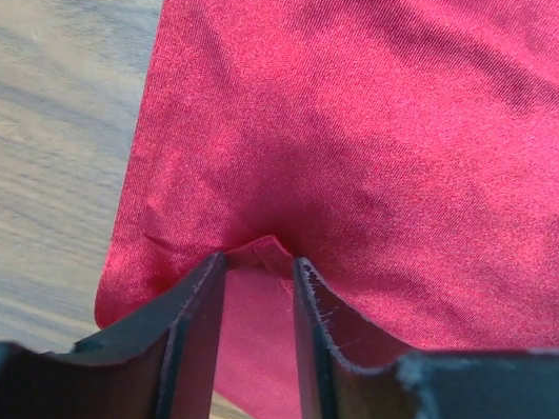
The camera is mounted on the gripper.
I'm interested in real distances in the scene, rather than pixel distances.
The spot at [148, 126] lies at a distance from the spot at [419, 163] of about 8.9 cm.
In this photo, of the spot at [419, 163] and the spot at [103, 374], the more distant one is the spot at [419, 163].
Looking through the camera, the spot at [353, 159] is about 12.9 cm away.
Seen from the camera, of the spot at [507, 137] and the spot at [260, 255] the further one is the spot at [260, 255].
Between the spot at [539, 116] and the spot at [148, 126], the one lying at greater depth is the spot at [148, 126].
